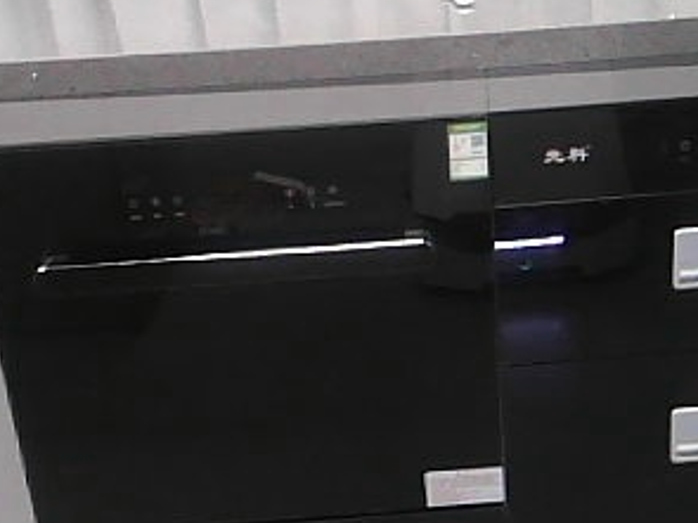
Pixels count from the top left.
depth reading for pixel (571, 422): 145cm
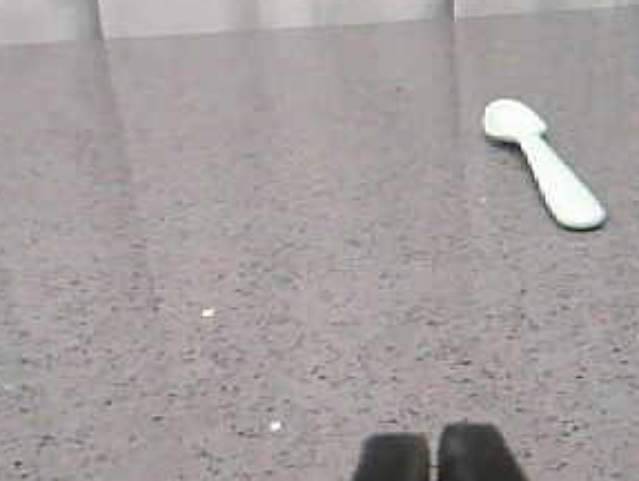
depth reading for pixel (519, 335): 39cm
